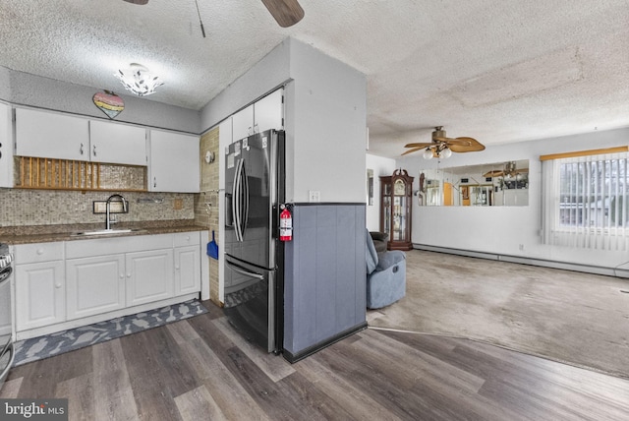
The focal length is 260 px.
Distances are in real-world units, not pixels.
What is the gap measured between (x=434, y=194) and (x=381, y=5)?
594 cm

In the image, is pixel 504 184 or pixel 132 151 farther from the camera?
pixel 504 184

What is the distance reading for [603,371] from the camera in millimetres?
2000

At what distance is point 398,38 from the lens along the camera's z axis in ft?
6.97

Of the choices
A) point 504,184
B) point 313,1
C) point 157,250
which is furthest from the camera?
point 504,184

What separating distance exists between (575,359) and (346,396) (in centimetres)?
196

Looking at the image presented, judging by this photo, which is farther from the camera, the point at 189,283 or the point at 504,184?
the point at 504,184

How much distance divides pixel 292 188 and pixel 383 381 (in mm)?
1566

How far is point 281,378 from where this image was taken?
191 cm

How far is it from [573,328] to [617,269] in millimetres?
3262

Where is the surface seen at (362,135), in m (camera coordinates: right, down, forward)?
(0.48, -0.75, 2.66)

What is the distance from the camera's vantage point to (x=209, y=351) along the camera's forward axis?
2.25m

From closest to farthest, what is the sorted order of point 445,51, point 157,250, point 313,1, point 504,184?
point 313,1, point 445,51, point 157,250, point 504,184

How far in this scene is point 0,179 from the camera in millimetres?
2520

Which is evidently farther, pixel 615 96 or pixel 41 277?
pixel 615 96

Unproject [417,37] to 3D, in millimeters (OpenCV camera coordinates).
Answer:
(818, -1373, 2109)

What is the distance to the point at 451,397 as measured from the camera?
1.73 m

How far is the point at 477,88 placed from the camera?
3025mm

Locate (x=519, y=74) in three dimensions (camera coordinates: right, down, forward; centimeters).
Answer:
(208, -138, 269)

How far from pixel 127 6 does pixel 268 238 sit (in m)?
1.85

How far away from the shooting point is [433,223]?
6.87 meters

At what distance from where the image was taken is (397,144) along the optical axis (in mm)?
5859

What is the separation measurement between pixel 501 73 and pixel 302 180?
235 cm
